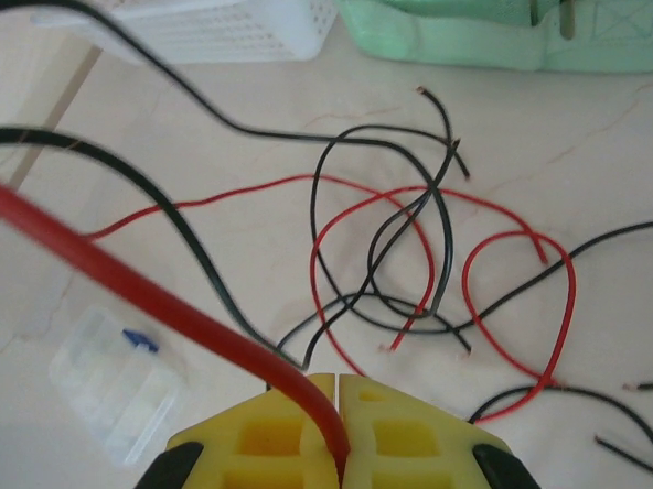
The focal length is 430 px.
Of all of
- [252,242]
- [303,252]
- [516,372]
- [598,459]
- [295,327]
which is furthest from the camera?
[252,242]

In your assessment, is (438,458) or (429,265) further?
(429,265)

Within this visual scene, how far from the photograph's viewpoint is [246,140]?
0.385m

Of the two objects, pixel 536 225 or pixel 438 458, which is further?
pixel 536 225

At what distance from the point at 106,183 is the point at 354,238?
30.6 cm

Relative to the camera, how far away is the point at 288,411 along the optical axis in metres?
0.074

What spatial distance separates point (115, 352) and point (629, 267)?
35.4 centimetres

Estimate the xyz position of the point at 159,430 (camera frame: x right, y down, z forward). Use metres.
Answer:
(-0.118, 0.131, 0.305)

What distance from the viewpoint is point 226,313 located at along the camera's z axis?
32.2 cm

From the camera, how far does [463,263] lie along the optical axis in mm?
256

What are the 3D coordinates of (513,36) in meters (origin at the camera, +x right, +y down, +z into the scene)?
(0.105, -0.117, 0.240)

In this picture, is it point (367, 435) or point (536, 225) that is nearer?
point (367, 435)

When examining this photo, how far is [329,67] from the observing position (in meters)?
0.374

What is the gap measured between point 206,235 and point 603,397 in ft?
0.958

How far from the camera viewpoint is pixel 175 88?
469 mm

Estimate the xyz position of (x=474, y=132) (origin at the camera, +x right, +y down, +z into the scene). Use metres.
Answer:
(0.099, -0.075, 0.287)

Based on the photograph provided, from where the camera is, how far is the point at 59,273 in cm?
43.5

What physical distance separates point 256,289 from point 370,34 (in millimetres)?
207

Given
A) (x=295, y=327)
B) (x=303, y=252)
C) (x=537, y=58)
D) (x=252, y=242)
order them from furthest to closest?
(x=252, y=242)
(x=303, y=252)
(x=295, y=327)
(x=537, y=58)

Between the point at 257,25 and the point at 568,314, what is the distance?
0.959 ft

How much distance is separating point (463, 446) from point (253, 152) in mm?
341

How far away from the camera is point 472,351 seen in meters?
0.235

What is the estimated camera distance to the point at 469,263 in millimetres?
252
